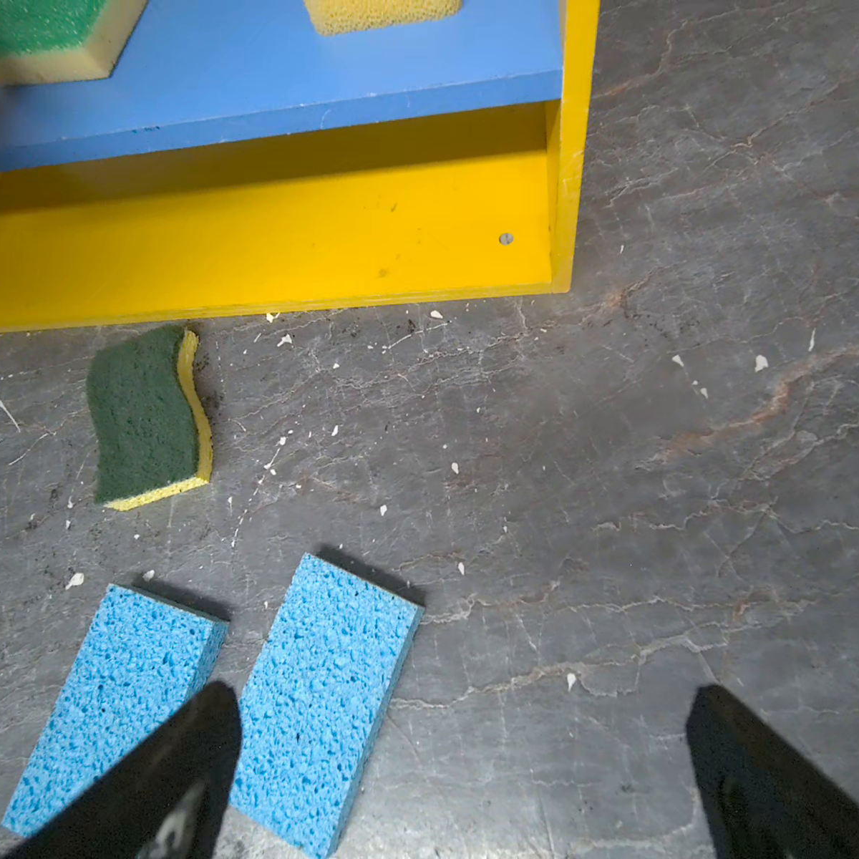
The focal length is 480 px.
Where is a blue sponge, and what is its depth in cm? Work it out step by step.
Position in the image: (317, 693)
Edges: (247, 682), (376, 731)
Size in pixels = sqrt((376 - 247)^2 + (731 - 682)^2) = 138 px
Physical size ≈ 7.7 cm
Depth = focal length * physical size / size in pixels = 480 * 7.7 / 138 = 26.8 cm
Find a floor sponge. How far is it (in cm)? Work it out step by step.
Position in the image: (140, 386)
Edges: (142, 335), (155, 500)
Size in pixels = sqrt((155 - 142)^2 + (500 - 335)^2) = 166 px
Physical size ≈ 11.3 cm
Depth = focal length * physical size / size in pixels = 480 * 11.3 / 166 = 32.7 cm
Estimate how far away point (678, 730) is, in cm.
24.1
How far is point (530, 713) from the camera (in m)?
0.252
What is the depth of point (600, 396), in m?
0.301
